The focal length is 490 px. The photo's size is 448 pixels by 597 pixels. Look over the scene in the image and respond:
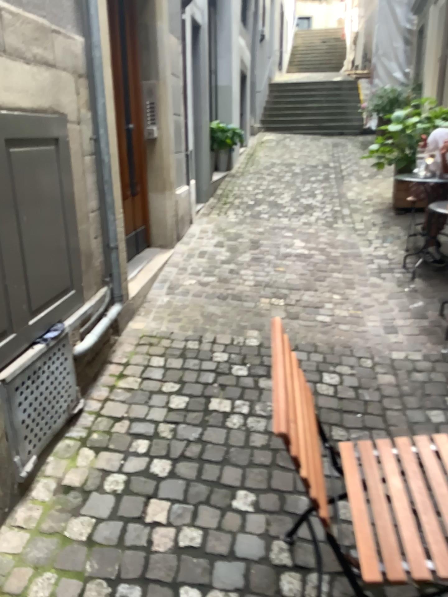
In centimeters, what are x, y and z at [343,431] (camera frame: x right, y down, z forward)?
(53, 61, 214)

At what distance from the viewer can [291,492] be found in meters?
1.85

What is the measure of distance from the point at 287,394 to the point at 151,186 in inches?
126

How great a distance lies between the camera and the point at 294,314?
10.4 ft

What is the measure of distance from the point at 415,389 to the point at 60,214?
1870 mm

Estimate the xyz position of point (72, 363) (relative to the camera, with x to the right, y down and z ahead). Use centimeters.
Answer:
(-67, 32, 216)

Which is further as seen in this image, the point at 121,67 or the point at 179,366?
the point at 121,67

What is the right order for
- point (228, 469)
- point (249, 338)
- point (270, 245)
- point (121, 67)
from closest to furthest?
1. point (228, 469)
2. point (249, 338)
3. point (121, 67)
4. point (270, 245)

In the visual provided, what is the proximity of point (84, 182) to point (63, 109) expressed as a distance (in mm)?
362

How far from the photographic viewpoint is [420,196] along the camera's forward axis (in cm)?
421

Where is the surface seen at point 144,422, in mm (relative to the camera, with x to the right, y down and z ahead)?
(-349, 580, 2172)

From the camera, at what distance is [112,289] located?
8.89 feet

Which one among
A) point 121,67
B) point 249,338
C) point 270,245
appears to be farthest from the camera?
point 270,245

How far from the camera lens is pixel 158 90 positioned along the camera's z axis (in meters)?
3.87

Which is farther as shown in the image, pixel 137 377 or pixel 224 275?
pixel 224 275

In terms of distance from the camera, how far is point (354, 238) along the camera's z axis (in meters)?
4.66

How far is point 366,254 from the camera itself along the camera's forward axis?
167 inches

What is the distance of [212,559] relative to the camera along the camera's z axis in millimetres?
1576

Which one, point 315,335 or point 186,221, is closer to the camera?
point 315,335

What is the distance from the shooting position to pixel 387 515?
4.22 ft

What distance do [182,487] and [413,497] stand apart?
0.88 meters

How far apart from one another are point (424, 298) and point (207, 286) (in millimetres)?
1520

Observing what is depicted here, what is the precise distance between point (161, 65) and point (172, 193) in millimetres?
1000
